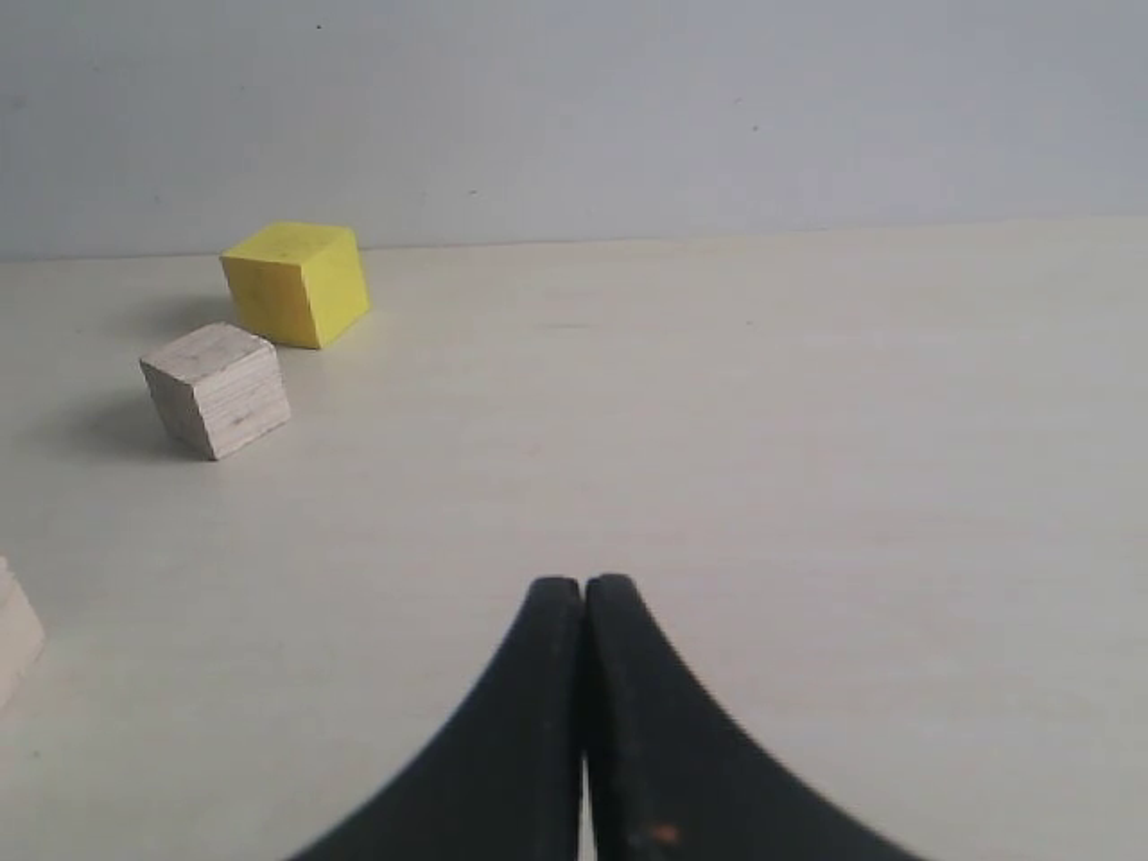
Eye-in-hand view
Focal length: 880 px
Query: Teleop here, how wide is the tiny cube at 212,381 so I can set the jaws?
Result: About 6.8 centimeters.
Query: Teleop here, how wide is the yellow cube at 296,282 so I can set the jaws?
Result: About 8.2 centimeters.
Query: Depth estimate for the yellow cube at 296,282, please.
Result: About 54.7 centimeters.
